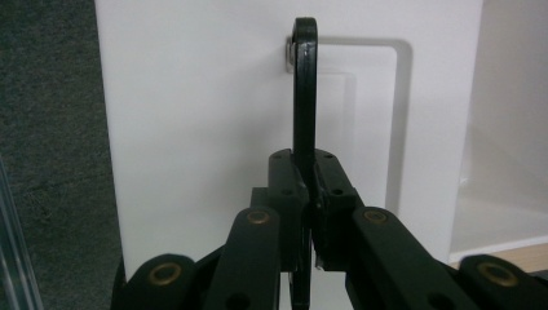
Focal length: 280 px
The depth of the surface at (286, 78) is 7 inches.
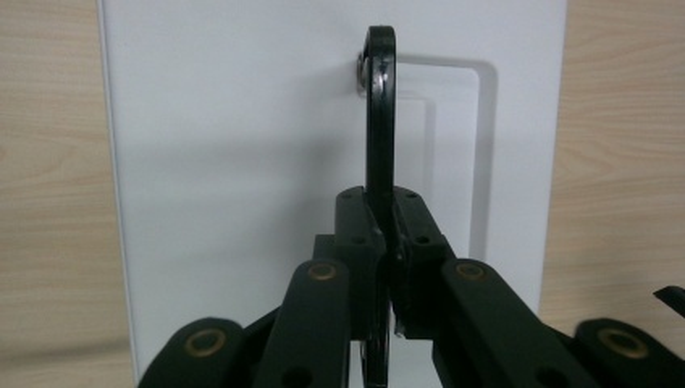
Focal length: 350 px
The depth of the surface at (653, 227) is 16 inches.
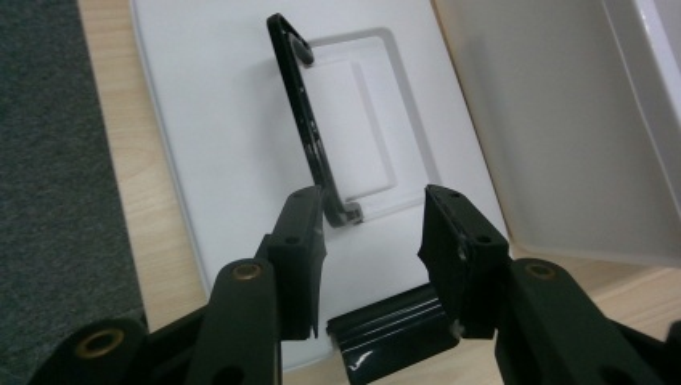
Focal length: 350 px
The depth of the surface at (542, 72) is 7 inches.
